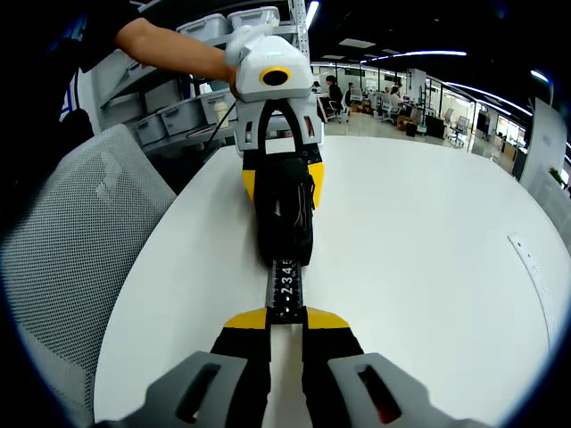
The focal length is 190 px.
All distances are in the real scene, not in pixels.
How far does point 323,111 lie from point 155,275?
14.078 feet

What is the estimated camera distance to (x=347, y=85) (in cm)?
449.8

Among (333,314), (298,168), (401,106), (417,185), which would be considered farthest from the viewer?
(401,106)

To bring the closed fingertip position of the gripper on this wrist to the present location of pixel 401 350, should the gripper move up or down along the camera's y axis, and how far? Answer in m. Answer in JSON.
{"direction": "down", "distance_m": 0.036}

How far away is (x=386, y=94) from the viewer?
3589mm

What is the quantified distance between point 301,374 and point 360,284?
90 mm

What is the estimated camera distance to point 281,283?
13.4 centimetres

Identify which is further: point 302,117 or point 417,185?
point 417,185

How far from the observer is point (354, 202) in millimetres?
241

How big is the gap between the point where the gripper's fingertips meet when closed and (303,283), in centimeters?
3.3

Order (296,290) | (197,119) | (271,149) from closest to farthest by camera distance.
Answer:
(296,290), (271,149), (197,119)

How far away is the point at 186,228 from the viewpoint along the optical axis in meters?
0.23

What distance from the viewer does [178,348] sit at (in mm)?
109

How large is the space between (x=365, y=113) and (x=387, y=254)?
5.89 metres

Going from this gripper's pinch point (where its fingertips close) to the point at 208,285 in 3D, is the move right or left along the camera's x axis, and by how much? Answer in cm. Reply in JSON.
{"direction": "left", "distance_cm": 8.0}

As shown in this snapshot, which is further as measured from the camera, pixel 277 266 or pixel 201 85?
pixel 201 85

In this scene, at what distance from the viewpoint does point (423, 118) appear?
10.531ft

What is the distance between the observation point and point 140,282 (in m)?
0.16

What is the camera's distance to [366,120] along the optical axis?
4028 millimetres

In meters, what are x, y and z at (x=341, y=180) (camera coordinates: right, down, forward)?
(0.084, -0.064, 0.289)

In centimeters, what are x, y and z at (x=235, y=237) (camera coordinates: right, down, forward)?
(-6.1, 1.9, 20.8)

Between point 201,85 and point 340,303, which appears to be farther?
point 201,85

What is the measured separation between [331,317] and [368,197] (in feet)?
0.66

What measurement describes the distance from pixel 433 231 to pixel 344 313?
159 mm

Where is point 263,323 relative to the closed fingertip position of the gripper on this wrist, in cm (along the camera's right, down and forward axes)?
(-1.7, -0.9, -4.0)

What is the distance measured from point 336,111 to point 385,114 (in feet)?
4.83

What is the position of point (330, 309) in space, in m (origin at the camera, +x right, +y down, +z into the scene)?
(0.033, 0.071, 0.135)
